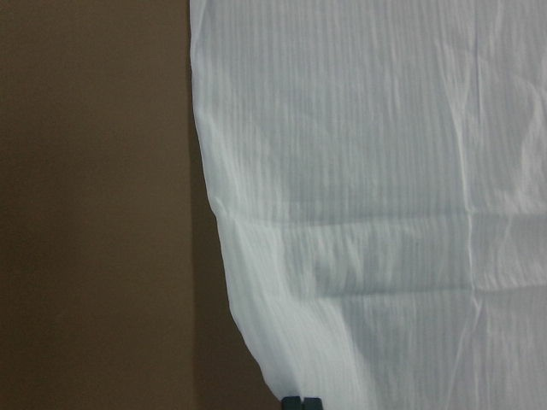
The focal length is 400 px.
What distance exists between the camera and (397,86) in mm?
237

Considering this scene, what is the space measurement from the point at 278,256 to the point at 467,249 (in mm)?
106

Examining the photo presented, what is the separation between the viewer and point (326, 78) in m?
0.236

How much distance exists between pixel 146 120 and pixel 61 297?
10.7cm

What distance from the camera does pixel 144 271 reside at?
0.213 metres

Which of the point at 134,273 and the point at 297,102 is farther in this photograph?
the point at 297,102

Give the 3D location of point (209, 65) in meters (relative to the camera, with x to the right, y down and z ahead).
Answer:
(-0.038, -0.084, 0.234)

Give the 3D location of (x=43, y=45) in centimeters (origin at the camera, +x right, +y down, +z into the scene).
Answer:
(-13.5, -9.5, 23.2)

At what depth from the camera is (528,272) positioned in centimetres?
22.1

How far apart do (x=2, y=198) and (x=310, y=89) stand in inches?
7.20

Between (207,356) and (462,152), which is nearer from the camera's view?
(207,356)

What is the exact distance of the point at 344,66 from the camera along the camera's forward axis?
0.780ft

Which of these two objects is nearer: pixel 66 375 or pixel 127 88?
pixel 66 375

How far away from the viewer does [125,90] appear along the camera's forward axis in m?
0.230

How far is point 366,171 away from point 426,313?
0.085 meters

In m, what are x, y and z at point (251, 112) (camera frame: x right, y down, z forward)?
(-0.013, -0.055, 0.230)

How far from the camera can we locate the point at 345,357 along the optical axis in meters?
0.203

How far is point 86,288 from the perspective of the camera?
0.690 feet

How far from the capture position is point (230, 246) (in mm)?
212

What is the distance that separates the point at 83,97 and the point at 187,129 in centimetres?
6.3

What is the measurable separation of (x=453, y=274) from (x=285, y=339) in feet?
0.346
